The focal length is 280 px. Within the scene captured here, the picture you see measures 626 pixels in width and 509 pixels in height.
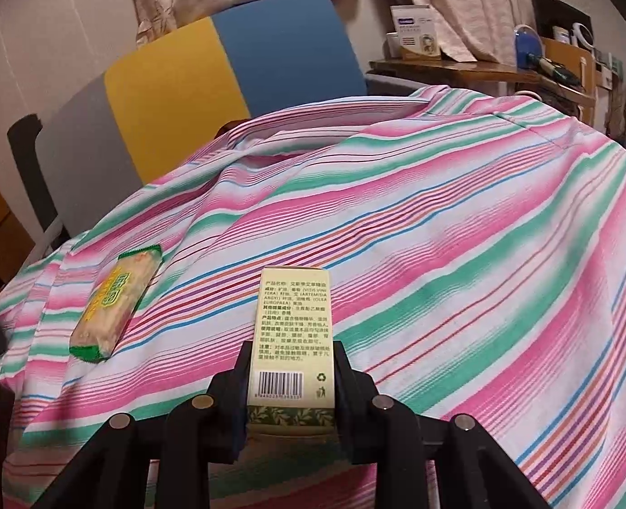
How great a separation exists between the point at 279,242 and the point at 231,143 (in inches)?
7.59

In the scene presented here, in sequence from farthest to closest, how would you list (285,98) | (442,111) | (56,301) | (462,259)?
1. (285,98)
2. (442,111)
3. (56,301)
4. (462,259)

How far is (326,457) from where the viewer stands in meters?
0.090

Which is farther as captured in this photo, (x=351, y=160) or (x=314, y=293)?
(x=351, y=160)

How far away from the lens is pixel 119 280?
0.173 m

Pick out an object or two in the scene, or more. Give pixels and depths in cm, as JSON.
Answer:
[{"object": "green-edged snack packet", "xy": [117, 304], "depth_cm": 15.7}, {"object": "pale yellow carton", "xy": [293, 335], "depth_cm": 10.9}, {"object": "striped cloth", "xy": [455, 249], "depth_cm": 15.6}]

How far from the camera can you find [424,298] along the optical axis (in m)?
0.137

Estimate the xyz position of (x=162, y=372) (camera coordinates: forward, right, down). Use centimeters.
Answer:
(13.3, -8.7, 6.8)

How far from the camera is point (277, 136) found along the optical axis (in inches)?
12.34

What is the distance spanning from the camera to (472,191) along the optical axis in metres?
0.196

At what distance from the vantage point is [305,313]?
116 millimetres

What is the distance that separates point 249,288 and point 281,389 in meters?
0.083

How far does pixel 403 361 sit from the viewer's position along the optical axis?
11.5 cm

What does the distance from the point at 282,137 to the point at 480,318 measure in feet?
0.940

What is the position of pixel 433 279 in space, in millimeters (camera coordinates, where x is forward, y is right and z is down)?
(144, 68, 13)

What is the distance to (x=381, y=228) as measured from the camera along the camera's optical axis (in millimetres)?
184

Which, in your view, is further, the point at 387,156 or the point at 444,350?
the point at 387,156

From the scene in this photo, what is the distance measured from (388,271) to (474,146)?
0.215 meters
